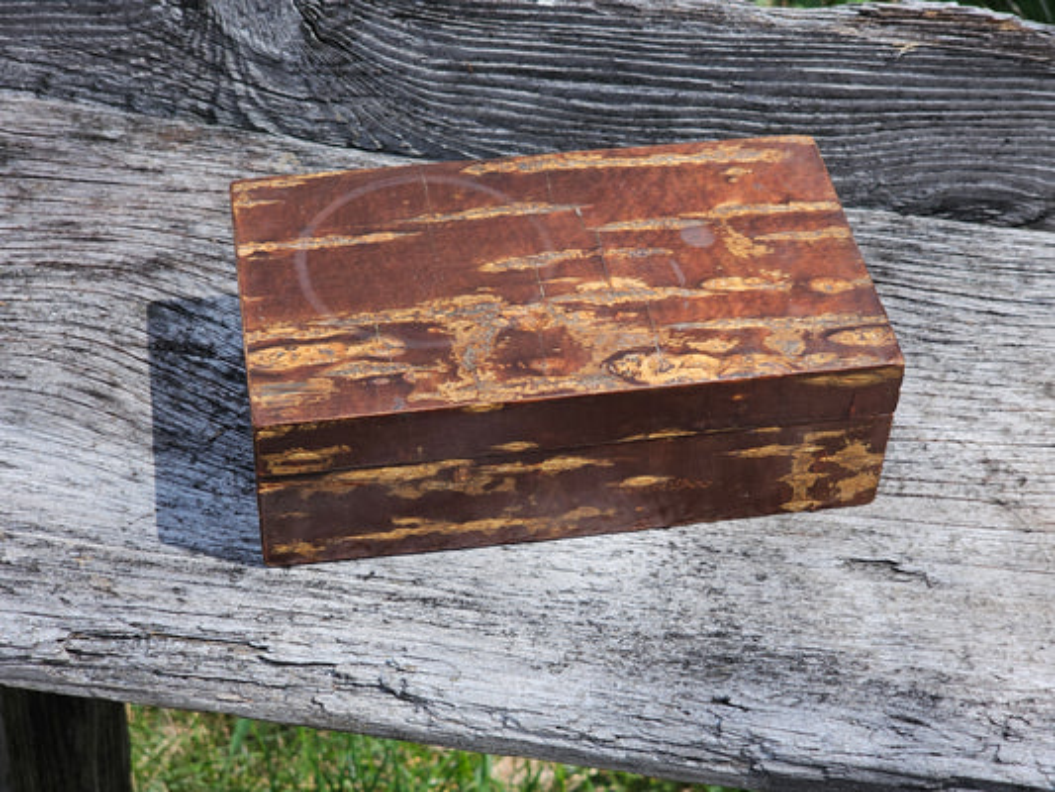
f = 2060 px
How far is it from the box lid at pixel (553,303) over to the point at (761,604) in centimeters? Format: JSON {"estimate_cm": 11.5}
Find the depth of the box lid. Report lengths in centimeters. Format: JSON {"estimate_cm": 64.5}
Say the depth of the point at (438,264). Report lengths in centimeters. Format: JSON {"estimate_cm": 65.5}
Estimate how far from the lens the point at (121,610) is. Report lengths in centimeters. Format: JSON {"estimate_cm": 63.3}
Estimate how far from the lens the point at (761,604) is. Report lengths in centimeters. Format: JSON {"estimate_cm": 65.0}
